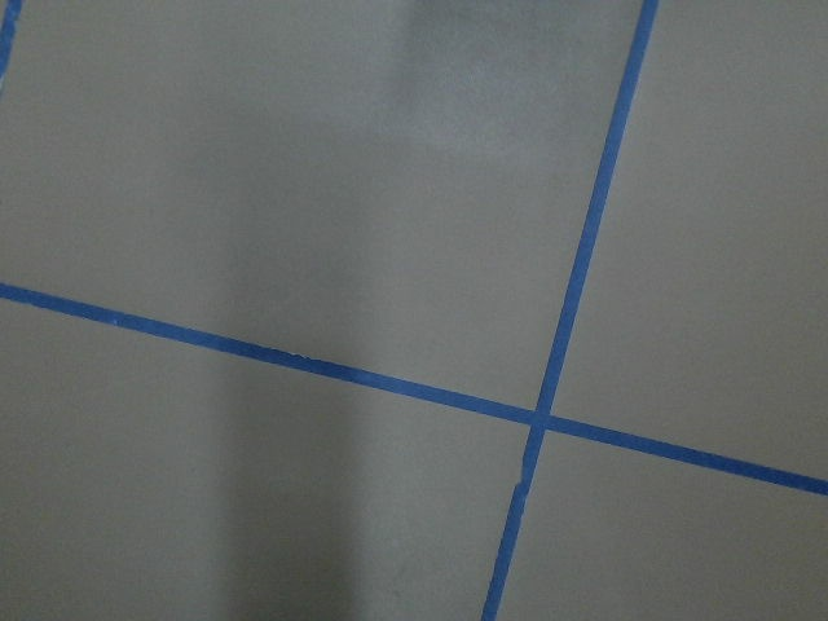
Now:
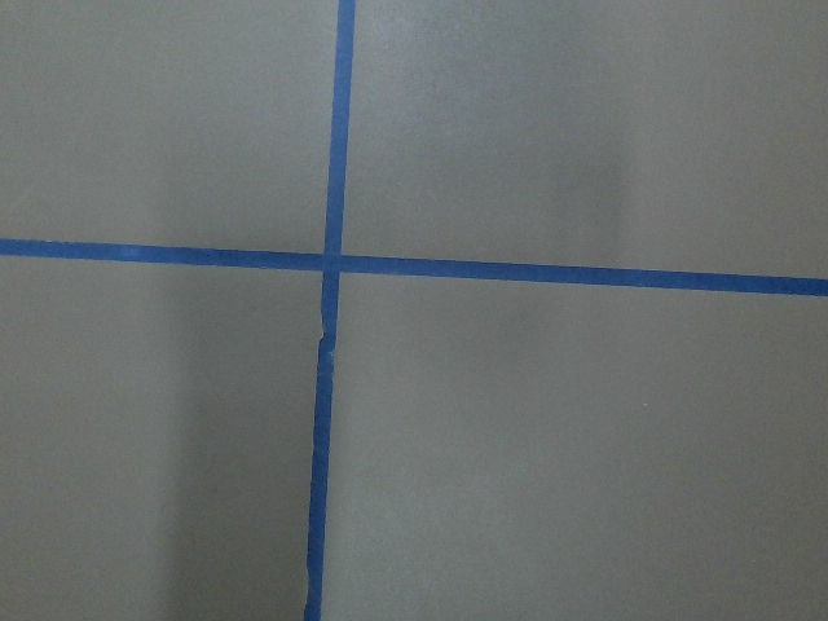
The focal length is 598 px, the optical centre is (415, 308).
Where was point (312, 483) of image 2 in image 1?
[484, 605]
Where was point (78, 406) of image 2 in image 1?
[290, 503]
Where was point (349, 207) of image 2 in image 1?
[564, 374]
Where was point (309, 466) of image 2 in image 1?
[485, 591]
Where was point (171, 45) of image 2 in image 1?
[433, 199]
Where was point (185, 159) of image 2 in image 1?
[427, 304]
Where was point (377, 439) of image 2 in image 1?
[548, 578]
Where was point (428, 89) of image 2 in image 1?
[654, 285]
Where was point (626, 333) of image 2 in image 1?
[778, 526]
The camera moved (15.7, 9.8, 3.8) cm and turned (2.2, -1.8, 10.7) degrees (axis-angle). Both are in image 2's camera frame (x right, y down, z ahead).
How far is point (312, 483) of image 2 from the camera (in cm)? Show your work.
Same point in image 1: (484, 605)
Lens distortion: small
Without the rotation = (484, 605) rotated by (-2.2, 1.8, -10.7) degrees = (562, 615)
Parallax in x = 562 - 312 = 250 px
Pixels from centre = 562 - 415 = 147 px
Depth = (focal length · move right - pixels from centre · move ahead) / parallax = (598 · 15.7 - 147 · 3.8) / 250 = (9388.6 - 558.6) / 250 = 8830 / 250 = 35.3 cm
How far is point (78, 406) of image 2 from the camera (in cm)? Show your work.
Same point in image 1: (290, 503)
Lens distortion: small
Without the rotation = (290, 503) rotated by (-2.2, 1.8, -10.7) degrees = (349, 546)
Parallax in x = 349 - 78 = 271 px
Pixels from centre = 349 - 415 = -66 px
Depth = (focal length · move right - pixels from centre · move ahead) / parallax = (598 · 15.7 - (-66) · 3.8) / 271 = (9388.6 - (-250.8)) / 271 = 9639.4 / 271 = 35.6 cm
